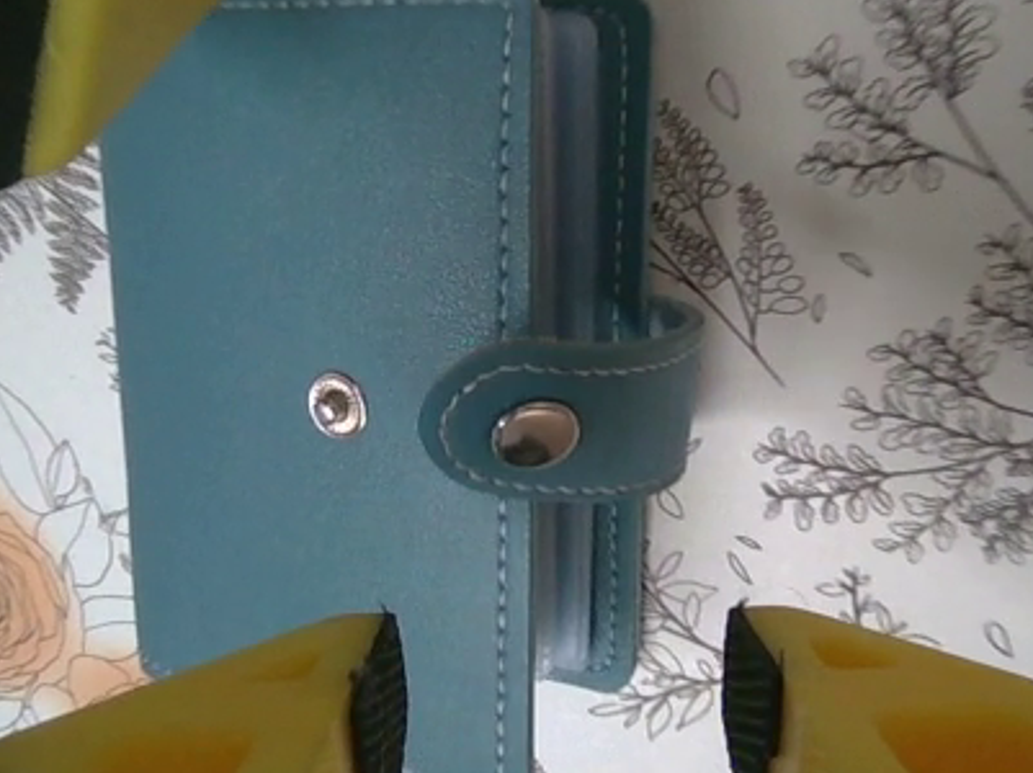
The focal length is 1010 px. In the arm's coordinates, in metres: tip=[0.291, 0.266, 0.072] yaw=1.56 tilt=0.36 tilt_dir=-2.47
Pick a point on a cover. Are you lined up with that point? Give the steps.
Cover: pixel (328, 325)
Spot straight below the gripper: (617, 532)
Offset right in the picture ≈ -0.036 m
Offset up in the picture ≈ 0.024 m
Picture right, in the arm's axes = (cos(yaw), sin(yaw)) = (cos(1.56), sin(1.56)) = (0.011, 1.000)
Picture up, in the arm's axes = (-sin(yaw), cos(yaw)) = (-1.000, 0.011)
Move = offset right × picture right + offset up × picture up = -0.036 × (0.011, 1.000) + 0.024 × (-1.000, 0.011) = (-0.024, -0.036) m
New position = tip + move = (0.291, 0.266) + (-0.024, -0.036) = (0.267, 0.230) m
Distance to move = √((-0.024)² + (-0.036)²) = 0.043 m
Lined up (within 0.02 m)? 0.043 ≥ 0.02, so no
